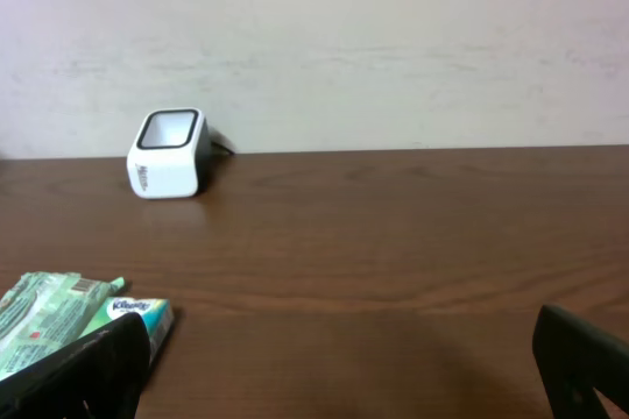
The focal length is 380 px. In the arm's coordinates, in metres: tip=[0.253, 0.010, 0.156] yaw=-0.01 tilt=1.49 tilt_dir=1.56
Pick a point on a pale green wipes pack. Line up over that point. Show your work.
Pale green wipes pack: pixel (36, 321)
Spot straight below the gripper: below the image
Error right in the image ≈ -0.229 m
Error up in the image ≈ 0.135 m
Image right, in the arm's axes = (cos(yaw), sin(yaw)) = (cos(-0.01), sin(-0.01)) = (1.000, -0.010)
Image up, in the arm's axes = (-sin(yaw), cos(yaw)) = (0.010, 1.000)
Move = error right · image right + error up · image up = -0.229 · (1.000, -0.010) + 0.135 · (0.010, 1.000) = (-0.228, 0.137) m
Goal = tip + move = (0.253, 0.010) + (-0.228, 0.137) = (0.025, 0.147) m
Distance to move = √((-0.228)² + 0.137²) = 0.266 m
Lined up to begin with (within 0.02 m)? 0.266 ≥ 0.02, so no
